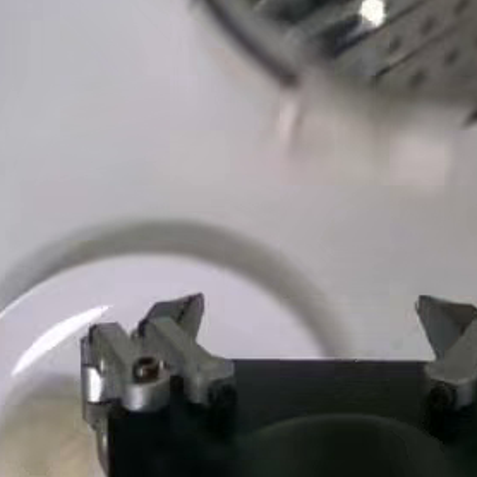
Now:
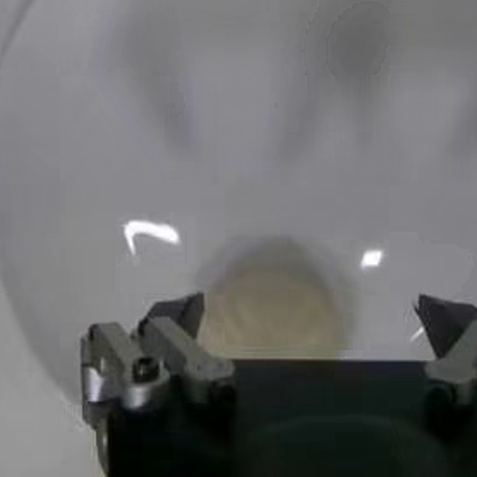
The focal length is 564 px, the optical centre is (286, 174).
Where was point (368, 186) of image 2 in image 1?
hidden
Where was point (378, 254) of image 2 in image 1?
out of view
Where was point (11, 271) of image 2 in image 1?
out of view
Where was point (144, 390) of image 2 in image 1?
on the gripper
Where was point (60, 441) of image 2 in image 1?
out of view
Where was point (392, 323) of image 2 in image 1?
out of view
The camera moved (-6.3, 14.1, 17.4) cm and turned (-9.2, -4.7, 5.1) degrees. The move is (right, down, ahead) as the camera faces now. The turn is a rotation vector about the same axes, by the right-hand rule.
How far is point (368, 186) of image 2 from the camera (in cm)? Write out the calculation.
Match in image 1: hidden, so can't triangulate
Estimated depth ≈ 30.4 cm
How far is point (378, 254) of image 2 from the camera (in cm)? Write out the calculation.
Match in image 1: out of view, so can't triangulate
Estimated depth ≈ 30.9 cm
